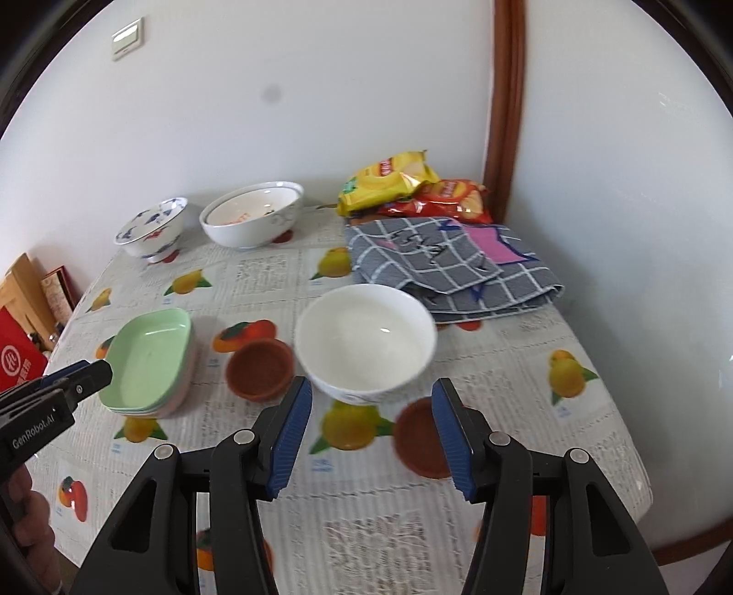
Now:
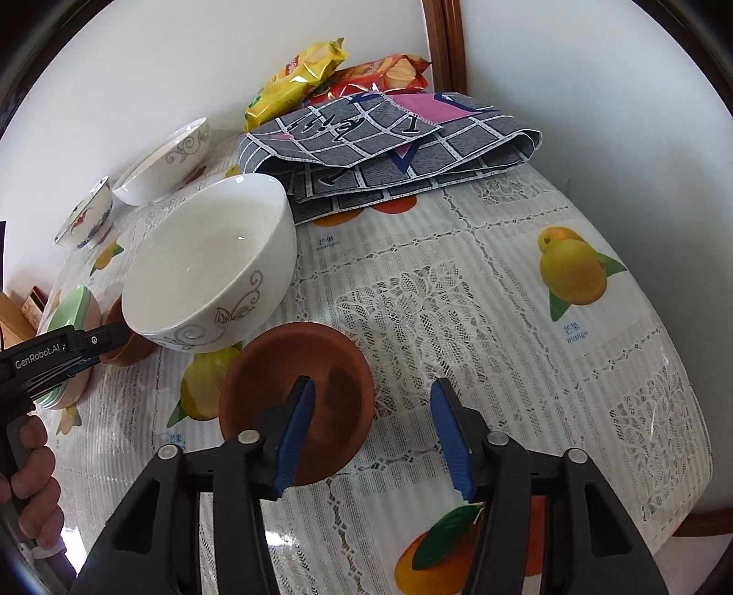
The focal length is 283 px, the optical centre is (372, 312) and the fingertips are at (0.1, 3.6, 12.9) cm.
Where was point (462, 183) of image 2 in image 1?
[510, 315]
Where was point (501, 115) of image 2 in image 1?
[540, 266]
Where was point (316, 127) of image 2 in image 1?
[413, 245]
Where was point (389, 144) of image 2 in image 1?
[469, 279]
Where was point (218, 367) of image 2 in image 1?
[355, 416]
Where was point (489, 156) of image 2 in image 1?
[529, 300]
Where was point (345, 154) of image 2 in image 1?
[440, 279]
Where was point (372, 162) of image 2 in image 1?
[459, 292]
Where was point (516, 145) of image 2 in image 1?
[546, 293]
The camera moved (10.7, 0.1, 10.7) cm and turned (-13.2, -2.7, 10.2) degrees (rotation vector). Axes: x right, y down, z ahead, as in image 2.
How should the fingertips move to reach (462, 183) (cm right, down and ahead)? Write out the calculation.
Match in image 1: (510, 315)
Lens distortion: too large to triangulate
Depth: about 20.6 cm
Right of the camera: about 7.4 cm
Down from the camera: about -10.5 cm
From the fingertips = (right, down, depth) - fingertips = (7.4, -10.5, 20.6) - (0.1, 3.6, 12.9) = (7.3, -14.1, 7.7) cm
Between the fingers? no
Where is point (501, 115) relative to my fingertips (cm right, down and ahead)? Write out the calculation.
Match in image 1: (540, 266)
Lens distortion: large, but it has little effect on this depth
Without the rotation = (540, 266) rotated by (13.2, 2.7, -10.2) degrees = (555, 158)
Parallax in x = 555 - 501 = 54 px
Pixels from centre = 555 - 372 = 183 px
Depth = (focal length * move right - pixels from centre * move ahead) / parallax = (283 * 10.7 - 183 * 10.7) / 54 = (3028.1 - 1958.1) / 54 = 1070 / 54 = 19.8 cm
Right of the camera: about 12.2 cm
Down from the camera: about -18.6 cm
From the fingertips = (right, down, depth) - fingertips = (12.2, -18.6, 19.8) - (0.1, 3.6, 12.9) = (12.1, -22.2, 6.9) cm
Between the fingers? no
